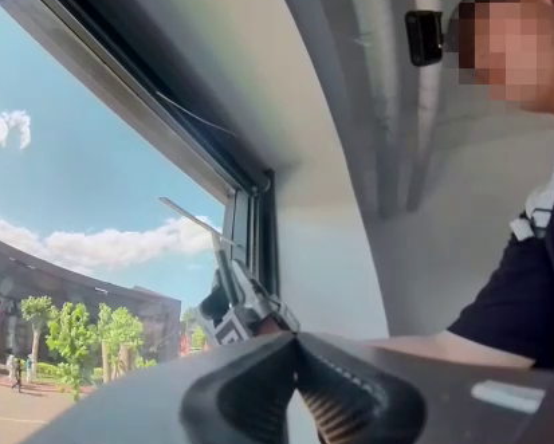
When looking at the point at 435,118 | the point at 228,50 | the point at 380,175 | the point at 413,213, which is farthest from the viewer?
the point at 413,213

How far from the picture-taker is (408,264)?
48.20 inches

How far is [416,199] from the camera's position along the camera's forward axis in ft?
4.051

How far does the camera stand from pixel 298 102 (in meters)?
0.497

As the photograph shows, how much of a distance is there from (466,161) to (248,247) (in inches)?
74.12

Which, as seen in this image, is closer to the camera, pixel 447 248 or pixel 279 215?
pixel 279 215

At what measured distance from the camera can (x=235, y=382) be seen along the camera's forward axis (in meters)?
0.059

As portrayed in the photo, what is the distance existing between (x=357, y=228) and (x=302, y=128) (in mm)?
328

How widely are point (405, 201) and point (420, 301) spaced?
69.2cm

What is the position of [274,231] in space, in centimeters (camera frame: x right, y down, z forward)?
(-0.8, 2.7, 57.8)

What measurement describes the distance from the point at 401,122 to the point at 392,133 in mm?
64

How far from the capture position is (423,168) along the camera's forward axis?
101.0 centimetres

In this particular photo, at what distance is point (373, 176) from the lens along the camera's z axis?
3.534 feet

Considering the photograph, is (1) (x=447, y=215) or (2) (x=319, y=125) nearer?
(2) (x=319, y=125)

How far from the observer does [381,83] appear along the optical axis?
0.621m

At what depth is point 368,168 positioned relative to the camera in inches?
40.25

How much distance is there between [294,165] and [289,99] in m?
0.231

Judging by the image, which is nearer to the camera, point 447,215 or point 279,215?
point 279,215

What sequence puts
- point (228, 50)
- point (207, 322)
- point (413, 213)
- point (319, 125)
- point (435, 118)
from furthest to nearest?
point (413, 213)
point (435, 118)
point (319, 125)
point (228, 50)
point (207, 322)

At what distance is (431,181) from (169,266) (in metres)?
1.783

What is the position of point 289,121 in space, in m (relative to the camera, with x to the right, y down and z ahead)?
(0.032, -0.286, 0.547)

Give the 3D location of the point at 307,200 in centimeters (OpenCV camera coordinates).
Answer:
(9.1, -6.4, 59.4)

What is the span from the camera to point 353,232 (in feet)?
1.607
